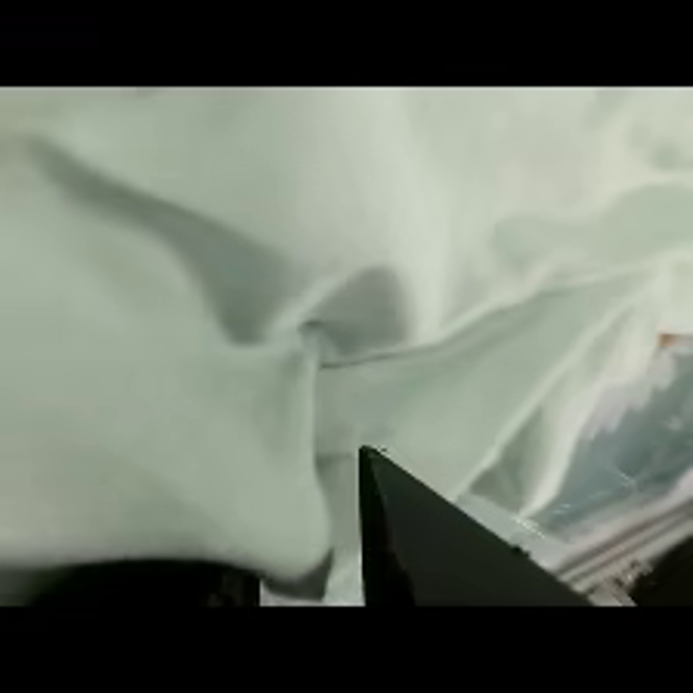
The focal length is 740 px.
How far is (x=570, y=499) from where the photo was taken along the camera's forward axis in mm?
381

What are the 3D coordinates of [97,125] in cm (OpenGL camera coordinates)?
(-3.8, 4.0, -12.7)

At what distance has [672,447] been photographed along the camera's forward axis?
1.425 feet

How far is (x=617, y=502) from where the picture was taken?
435 millimetres

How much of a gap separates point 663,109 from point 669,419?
21.9cm

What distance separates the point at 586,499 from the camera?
0.397m

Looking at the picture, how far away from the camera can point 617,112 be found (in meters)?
0.217

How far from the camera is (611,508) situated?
434mm

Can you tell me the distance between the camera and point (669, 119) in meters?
0.236

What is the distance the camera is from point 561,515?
38.9 cm

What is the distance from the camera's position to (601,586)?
19.00 inches

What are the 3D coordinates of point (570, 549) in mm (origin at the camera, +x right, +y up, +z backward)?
(145, -112, -434)

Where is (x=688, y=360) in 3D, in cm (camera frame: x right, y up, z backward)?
(17.8, -0.1, -36.3)
